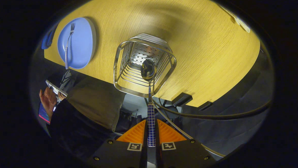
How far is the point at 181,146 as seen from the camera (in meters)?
0.051

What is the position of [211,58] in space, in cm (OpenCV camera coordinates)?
(16.8, -8.2, 17.4)

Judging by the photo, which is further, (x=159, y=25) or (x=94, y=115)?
(x=94, y=115)

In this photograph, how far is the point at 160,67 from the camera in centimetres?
20.8

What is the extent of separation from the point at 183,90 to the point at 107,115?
13.14 inches

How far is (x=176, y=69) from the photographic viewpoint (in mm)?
213

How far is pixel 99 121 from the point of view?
267 mm

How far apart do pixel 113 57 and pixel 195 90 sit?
290 millimetres

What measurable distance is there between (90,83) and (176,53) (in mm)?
407

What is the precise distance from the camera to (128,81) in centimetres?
25.8

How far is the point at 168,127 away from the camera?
0.336ft

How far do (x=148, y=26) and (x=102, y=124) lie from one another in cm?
40.2

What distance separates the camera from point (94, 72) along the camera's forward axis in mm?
245

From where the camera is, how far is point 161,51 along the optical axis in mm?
177

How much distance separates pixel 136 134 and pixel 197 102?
0.336m

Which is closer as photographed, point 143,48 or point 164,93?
point 143,48

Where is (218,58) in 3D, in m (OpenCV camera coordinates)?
(0.194, -0.088, 0.166)

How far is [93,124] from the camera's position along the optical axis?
23.7 centimetres

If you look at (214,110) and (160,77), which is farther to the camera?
(214,110)

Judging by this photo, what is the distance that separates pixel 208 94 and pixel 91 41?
17.93 inches

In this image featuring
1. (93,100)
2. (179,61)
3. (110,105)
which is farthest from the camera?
(110,105)

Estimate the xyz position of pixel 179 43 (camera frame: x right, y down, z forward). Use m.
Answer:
(0.068, -0.106, 0.161)

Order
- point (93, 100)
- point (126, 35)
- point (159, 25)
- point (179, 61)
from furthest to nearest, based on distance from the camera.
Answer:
point (93, 100)
point (179, 61)
point (126, 35)
point (159, 25)
